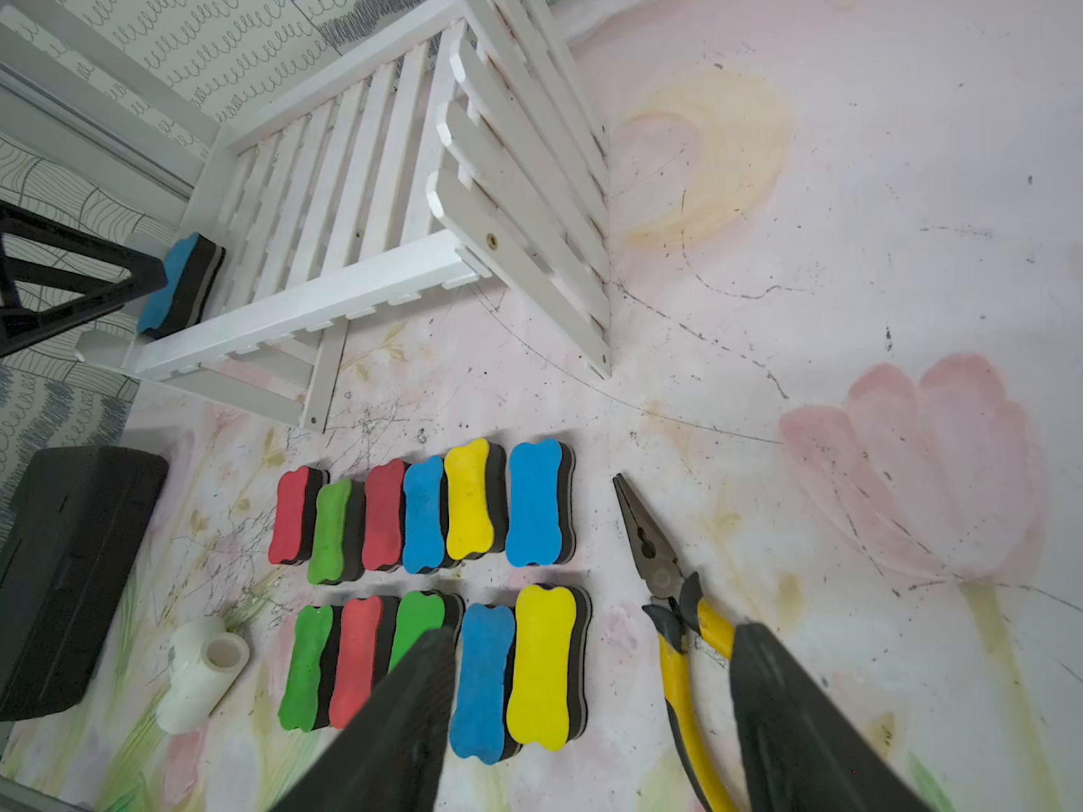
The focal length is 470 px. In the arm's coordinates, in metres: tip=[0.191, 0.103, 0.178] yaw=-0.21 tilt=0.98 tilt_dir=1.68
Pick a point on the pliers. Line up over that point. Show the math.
Pliers: pixel (680, 609)
Going straight down, the gripper lands at: (736, 636)
Offset right in the image: about -0.024 m
Offset up in the image: about 0.011 m
Image right, in the arm's axes = (cos(yaw), sin(yaw)) = (cos(-0.21), sin(-0.21)) = (0.978, -0.208)
Image up, in the arm's axes = (-sin(yaw), cos(yaw)) = (0.208, 0.978)
Move = offset right * image right + offset up * image up = -0.024 * (0.978, -0.208) + 0.011 * (0.208, 0.978) = (-0.021, 0.016) m
Goal = tip + move = (0.191, 0.103) + (-0.021, 0.016) = (0.170, 0.119) m
Length of the move = sqrt((-0.021)^2 + 0.016^2) = 0.026 m
Lined up already (within 0.02 m)? 0.026 >= 0.02, so no
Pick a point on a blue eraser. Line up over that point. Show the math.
Blue eraser: pixel (479, 737)
Going straight down, the gripper lands at: (736, 636)
Offset right in the image: about -0.138 m
Offset up in the image: about -0.047 m
Image right, in the arm's axes = (cos(yaw), sin(yaw)) = (cos(-0.21), sin(-0.21)) = (0.978, -0.208)
Image up, in the arm's axes = (-sin(yaw), cos(yaw)) = (0.208, 0.978)
Move = offset right * image right + offset up * image up = -0.138 * (0.978, -0.208) + (-0.047) * (0.208, 0.978) = (-0.145, -0.017) m
Goal = tip + move = (0.191, 0.103) + (-0.145, -0.017) = (0.046, 0.086) m
Length of the move = sqrt((-0.145)^2 + (-0.017)^2) = 0.146 m
Lined up already (within 0.02 m)? 0.146 >= 0.02, so no
